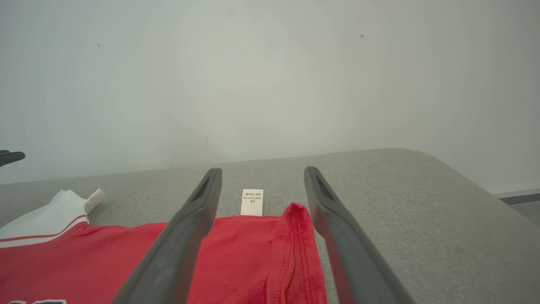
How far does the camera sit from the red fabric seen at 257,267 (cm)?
18.6 centimetres
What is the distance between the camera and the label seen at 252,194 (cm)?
25.0 centimetres
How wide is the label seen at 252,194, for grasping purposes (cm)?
2.5 centimetres
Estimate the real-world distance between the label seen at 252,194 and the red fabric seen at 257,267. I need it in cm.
8.7 centimetres
